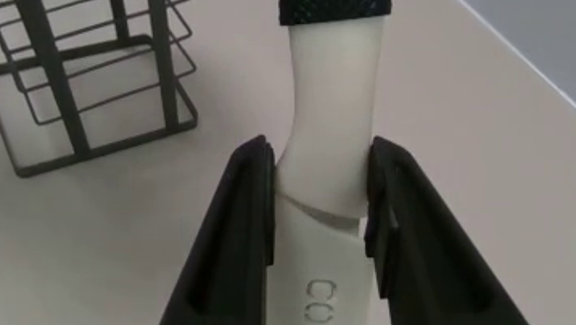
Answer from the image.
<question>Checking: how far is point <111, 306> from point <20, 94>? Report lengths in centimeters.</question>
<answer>Measured point to point, point <111, 306> and point <20, 94> are 20.6 centimetres apart.</answer>
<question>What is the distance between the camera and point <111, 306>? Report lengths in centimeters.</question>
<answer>The picture puts point <111, 306> at a depth of 34.1 centimetres.</answer>
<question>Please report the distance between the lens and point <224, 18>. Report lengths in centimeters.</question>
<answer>Point <224, 18> sits 52.2 centimetres from the camera.</answer>
